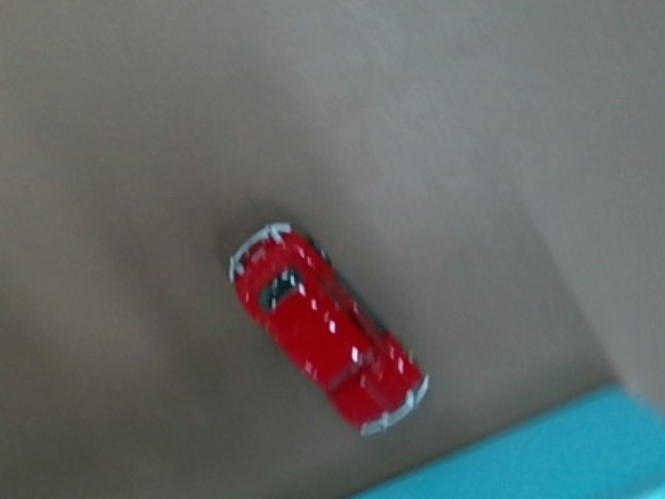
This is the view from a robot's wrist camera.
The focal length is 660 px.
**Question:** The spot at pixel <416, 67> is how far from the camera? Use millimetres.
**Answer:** 315 millimetres.

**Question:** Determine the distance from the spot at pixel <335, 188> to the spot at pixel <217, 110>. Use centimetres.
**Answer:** 7 centimetres.

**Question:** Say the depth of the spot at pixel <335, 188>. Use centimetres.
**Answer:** 32 centimetres.

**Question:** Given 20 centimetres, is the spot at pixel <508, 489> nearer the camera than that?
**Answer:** No.

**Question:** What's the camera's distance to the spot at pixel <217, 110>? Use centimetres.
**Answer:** 32 centimetres.

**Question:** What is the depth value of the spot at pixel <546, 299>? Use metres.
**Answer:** 0.34 metres.

